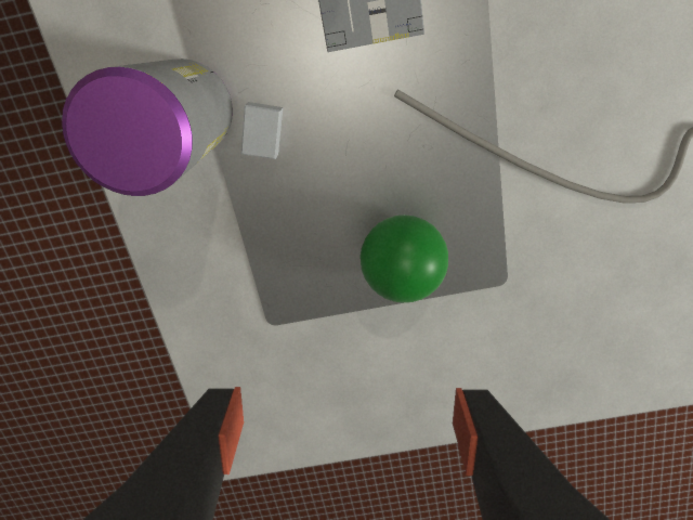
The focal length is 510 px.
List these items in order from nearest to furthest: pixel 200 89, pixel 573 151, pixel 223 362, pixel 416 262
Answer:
pixel 200 89 < pixel 416 262 < pixel 573 151 < pixel 223 362

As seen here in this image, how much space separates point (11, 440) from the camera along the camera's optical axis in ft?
4.433

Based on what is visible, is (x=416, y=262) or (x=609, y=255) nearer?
(x=416, y=262)

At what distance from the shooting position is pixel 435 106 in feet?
1.231

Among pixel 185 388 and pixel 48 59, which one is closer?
pixel 185 388

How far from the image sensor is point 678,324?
1.494ft

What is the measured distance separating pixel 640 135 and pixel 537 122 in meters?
0.081

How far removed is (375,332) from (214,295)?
0.470ft

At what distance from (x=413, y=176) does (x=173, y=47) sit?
0.644 feet

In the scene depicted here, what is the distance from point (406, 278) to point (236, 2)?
0.727 ft

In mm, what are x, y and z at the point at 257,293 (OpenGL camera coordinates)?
(-76, -28, -435)

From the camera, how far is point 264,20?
35.0 centimetres

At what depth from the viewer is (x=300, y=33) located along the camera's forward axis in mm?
354

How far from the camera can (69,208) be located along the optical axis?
3.612 ft

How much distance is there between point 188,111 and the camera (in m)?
0.267

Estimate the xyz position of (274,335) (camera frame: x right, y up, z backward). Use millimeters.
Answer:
(-64, -67, -452)

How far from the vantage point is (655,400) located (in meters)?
0.489
